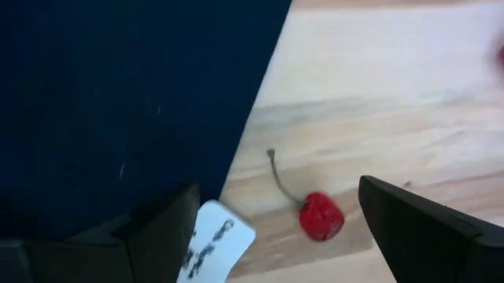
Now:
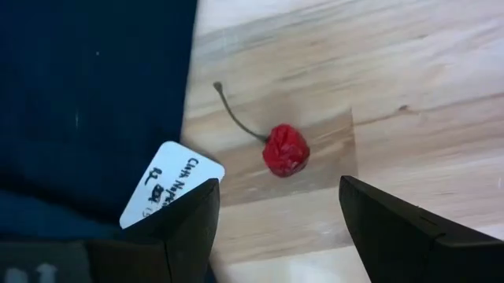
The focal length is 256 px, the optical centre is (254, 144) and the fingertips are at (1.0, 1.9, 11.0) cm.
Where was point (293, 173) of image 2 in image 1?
[330, 237]
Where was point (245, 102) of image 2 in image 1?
[287, 169]
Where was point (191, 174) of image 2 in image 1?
[223, 238]
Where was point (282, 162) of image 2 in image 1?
[320, 225]
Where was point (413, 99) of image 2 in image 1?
[415, 177]
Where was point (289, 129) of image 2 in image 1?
[324, 196]
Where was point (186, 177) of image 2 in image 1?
[218, 240]
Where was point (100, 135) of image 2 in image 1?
[139, 190]
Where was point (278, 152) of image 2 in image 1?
[317, 215]
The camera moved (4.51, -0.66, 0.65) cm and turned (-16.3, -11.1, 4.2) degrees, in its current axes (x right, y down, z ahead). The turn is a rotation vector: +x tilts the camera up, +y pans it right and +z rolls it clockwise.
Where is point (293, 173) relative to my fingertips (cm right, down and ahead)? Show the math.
Same point in image 1: (330, 237)
Lens distortion: small
Without the rotation = (330, 237) rotated by (16.3, 11.1, -4.2) degrees = (386, 157)
Shift in x = 386 - 293 = 93 px
Pixels from centre = 386 - 254 = 132 px
Depth = (focal length * move right - pixels from centre * move ahead) / shift = (256 * 4.51 - 132 * 0.65) / 93 = (1154.56 - 85.8) / 93 = 1068.76 / 93 = 11.5 cm
Right of the camera = (x - centre x) * depth / focal length = (293 - 254) * 11.5 / 256 = 1.8 cm
Down from the camera = (y - centre y) * depth / focal length = (173 - 144) * 11.5 / 256 = 1.3 cm
Offset = (right, down, depth) - fingertips = (1.8, 1.3, 11.5) - (1.0, 1.9, 11.0) = (0.8, -0.6, 0.5) cm
Between the fingers? maybe
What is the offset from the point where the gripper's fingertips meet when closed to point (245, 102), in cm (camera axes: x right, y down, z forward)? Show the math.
Same point in image 1: (287, 169)
Lens distortion: small
Without the rotation = (287, 169) rotated by (16.3, 11.1, -4.2) degrees = (340, 90)
Shift in x = 340 - 245 = 95 px
Pixels from centre = 340 - 254 = 86 px
Depth = (focal length * move right - pixels from centre * move ahead) / shift = (256 * 4.51 - 86 * 0.65) / 95 = (1154.56 - 55.9) / 95 = 1098.66 / 95 = 11.6 cm
Right of the camera = (x - centre x) * depth / focal length = (245 - 254) * 11.6 / 256 = -0.4 cm
Down from the camera = (y - centre y) * depth / focal length = (102 - 144) * 11.6 / 256 = -1.9 cm
Offset = (right, down, depth) - fingertips = (-0.4, -1.9, 11.6) - (1.0, 1.9, 11.0) = (-1.4, -3.8, 0.6) cm
Between the fingers? no
